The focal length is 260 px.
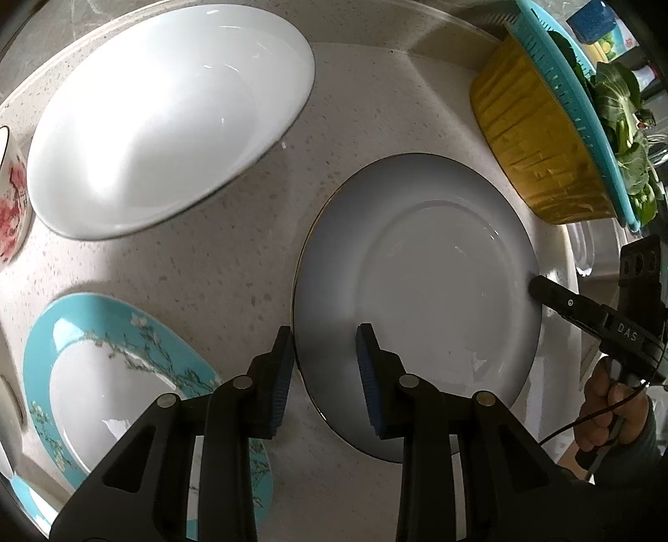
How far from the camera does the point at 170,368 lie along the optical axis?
4.93 inches

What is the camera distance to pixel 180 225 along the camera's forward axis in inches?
5.37

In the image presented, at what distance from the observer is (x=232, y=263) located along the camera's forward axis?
0.143 meters

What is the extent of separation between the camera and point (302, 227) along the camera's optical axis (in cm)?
15.5

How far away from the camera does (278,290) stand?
0.147 meters

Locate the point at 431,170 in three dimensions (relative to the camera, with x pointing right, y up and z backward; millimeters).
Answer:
(68, 64, -151)

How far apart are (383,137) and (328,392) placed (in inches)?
7.27

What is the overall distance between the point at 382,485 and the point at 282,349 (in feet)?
0.515

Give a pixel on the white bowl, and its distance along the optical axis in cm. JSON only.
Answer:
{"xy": [166, 121], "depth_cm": 14.2}

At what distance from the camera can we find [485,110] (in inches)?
8.18

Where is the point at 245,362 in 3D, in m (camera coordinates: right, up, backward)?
(-0.049, -0.055, -0.138)

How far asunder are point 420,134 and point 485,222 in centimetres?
9.5

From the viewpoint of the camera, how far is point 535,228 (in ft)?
0.735

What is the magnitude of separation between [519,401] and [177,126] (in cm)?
39.9

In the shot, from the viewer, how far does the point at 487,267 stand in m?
0.173

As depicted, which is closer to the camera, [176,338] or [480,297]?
[176,338]
